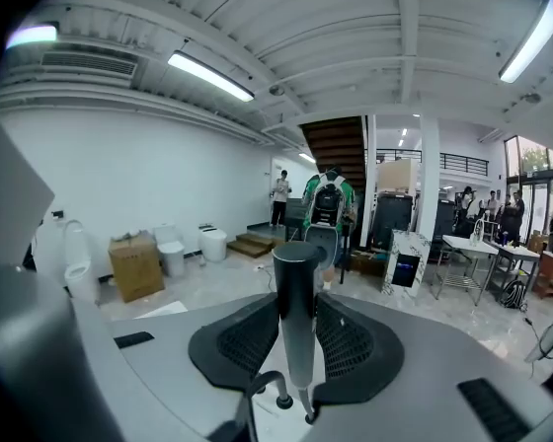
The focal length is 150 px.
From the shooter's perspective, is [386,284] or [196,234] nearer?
[386,284]

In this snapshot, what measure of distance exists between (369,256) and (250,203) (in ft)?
10.075

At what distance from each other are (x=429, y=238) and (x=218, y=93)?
13.024 feet

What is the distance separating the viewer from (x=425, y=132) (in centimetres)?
132.3

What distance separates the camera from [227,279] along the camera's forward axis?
6.896ft

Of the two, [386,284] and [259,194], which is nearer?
[386,284]

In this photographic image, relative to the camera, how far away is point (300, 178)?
5.957m

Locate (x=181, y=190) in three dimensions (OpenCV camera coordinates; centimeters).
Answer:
(-174.5, -54.2, 253.1)

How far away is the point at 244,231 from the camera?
3.919 metres

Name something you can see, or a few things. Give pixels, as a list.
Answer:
- curved spout (258, 386)
- handle (294, 276)

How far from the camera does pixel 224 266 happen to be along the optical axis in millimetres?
2491

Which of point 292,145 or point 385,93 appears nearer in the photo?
point 385,93

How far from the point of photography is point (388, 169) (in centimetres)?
302.5

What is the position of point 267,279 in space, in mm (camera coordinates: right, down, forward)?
(-149, 857, 2113)

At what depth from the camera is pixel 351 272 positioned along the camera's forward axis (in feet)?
7.134

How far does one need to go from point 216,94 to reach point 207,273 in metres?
2.950

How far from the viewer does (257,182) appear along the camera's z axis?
408.1 centimetres

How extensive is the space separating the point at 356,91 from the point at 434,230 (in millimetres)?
2529
